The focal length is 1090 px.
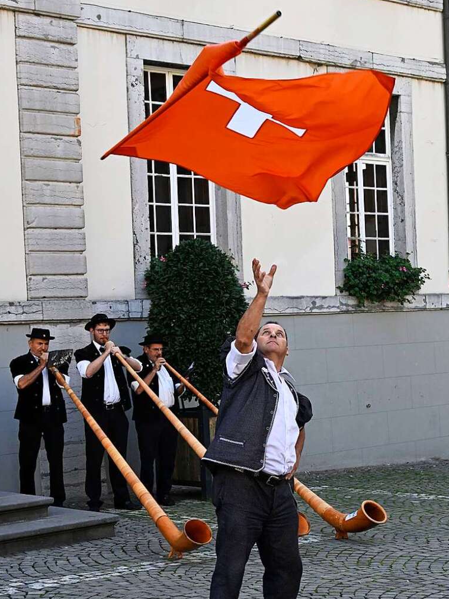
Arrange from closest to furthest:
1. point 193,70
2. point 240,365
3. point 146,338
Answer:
point 240,365 < point 193,70 < point 146,338

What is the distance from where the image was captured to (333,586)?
23.0 feet

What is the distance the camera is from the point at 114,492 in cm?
1067

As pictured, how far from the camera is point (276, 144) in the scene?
23.8 feet

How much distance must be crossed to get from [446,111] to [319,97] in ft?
30.1

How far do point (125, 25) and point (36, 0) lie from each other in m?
1.20

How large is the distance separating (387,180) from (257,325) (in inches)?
425

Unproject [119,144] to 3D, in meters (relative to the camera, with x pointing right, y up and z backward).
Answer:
(-0.69, 1.01, -7.09)

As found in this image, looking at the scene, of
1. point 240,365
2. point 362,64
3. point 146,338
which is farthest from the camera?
point 362,64

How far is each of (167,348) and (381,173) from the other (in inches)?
212

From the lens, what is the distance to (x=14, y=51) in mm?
11415

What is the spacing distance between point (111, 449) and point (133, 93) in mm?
4897

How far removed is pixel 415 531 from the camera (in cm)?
907

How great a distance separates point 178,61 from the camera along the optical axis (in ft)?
42.4

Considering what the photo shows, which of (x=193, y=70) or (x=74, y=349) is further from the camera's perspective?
(x=74, y=349)

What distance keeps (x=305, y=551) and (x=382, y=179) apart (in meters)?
8.21

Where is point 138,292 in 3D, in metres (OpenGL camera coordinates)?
(-0.97, 0.08, -12.35)

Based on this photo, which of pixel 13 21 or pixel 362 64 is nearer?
pixel 13 21

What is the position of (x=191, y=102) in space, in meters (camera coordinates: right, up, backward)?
(-0.22, 1.31, -7.21)

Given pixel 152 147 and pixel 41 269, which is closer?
pixel 152 147

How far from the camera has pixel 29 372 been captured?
10.3 metres

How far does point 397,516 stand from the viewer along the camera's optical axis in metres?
9.92

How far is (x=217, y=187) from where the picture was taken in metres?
13.4
